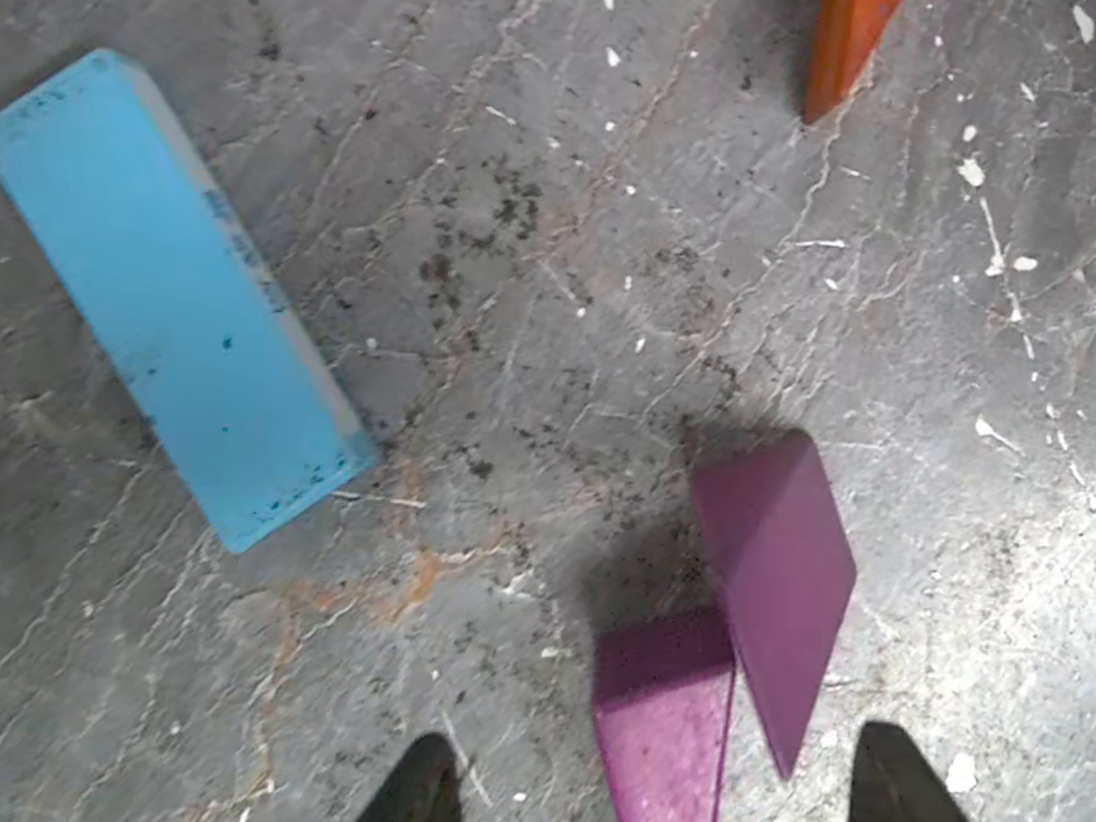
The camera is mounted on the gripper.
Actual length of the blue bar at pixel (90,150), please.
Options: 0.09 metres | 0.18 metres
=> 0.09 metres
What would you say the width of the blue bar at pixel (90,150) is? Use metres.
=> 0.03 metres
